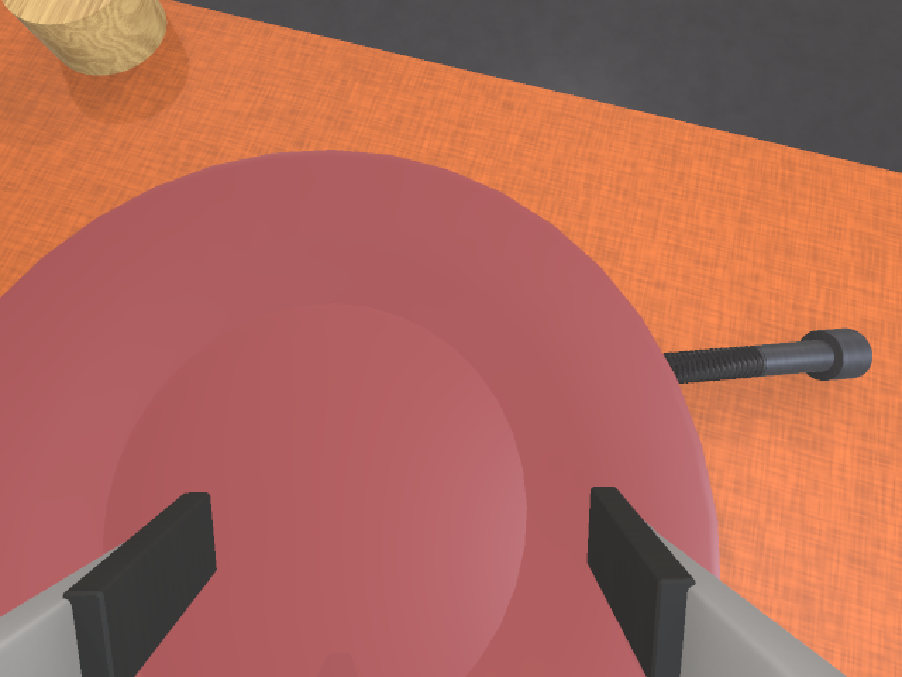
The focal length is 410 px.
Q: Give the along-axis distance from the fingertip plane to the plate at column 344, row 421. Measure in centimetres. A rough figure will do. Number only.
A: 5
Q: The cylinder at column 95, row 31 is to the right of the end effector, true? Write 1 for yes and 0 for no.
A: 0
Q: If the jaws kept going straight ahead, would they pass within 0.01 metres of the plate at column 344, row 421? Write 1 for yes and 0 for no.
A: 0
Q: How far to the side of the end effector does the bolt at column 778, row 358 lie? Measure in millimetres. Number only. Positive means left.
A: -129
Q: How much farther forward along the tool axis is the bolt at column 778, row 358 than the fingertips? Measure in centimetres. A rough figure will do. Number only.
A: 4
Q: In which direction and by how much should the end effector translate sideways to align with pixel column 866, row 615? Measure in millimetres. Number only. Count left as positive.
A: -154
